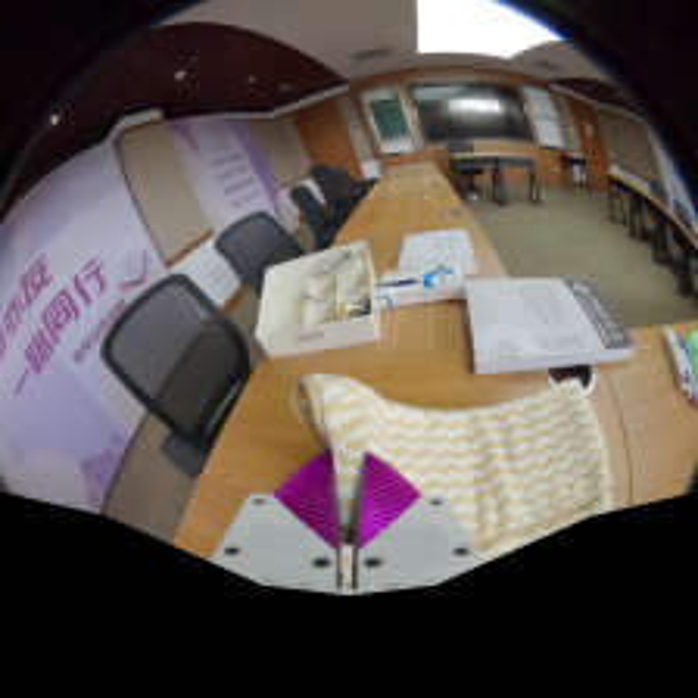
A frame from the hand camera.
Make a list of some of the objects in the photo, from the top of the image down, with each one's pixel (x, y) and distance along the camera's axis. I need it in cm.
1. purple white banner: [229, 176]; 285.2 cm
2. black mesh chair: [350, 185]; 265.4 cm
3. black mesh chair: [341, 204]; 209.5 cm
4. black mesh chair: [310, 207]; 163.5 cm
5. black mesh chair: [257, 241]; 123.5 cm
6. white divided storage box: [316, 300]; 46.8 cm
7. thick white book: [518, 322]; 34.2 cm
8. black mesh chair: [172, 347]; 78.1 cm

